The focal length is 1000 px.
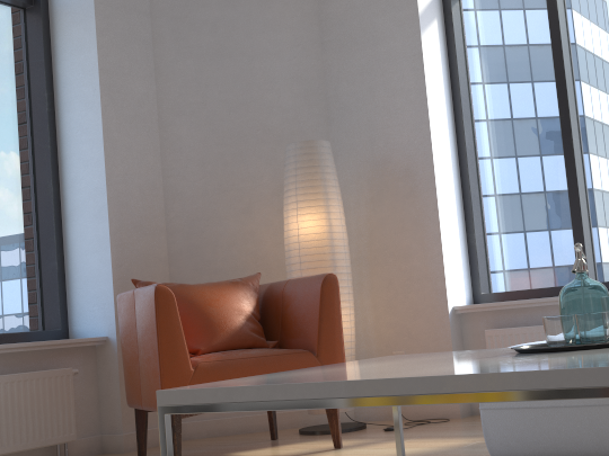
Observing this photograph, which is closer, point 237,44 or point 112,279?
point 112,279

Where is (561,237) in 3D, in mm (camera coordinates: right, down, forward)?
(1433, 50, 5568)

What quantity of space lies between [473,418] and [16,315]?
2463 mm

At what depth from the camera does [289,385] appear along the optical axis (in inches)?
79.1

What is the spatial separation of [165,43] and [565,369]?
4.42 metres

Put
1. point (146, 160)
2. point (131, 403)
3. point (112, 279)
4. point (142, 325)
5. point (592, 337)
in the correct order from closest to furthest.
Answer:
point (592, 337), point (142, 325), point (131, 403), point (112, 279), point (146, 160)

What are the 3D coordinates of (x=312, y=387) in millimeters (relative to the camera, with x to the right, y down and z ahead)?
(17, 317, 1979)

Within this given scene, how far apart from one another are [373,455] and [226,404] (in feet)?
7.26

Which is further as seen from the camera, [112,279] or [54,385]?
[112,279]

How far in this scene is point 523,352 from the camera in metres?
2.46

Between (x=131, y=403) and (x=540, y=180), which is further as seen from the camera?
(x=540, y=180)

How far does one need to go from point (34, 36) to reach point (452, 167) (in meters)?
2.45

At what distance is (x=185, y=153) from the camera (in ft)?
18.7

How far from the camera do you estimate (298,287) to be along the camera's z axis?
4729mm

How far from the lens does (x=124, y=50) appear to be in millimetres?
5515

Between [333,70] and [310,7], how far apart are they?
1.35ft

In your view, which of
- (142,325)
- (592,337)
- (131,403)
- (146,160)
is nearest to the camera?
(592,337)

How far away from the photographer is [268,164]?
19.0 ft

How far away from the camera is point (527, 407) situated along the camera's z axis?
128 inches

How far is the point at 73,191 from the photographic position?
212 inches

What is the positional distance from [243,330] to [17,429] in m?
1.13

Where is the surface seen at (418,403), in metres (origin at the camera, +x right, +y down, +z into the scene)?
(0.21, 0.33, 1.85)

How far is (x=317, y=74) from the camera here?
19.4ft
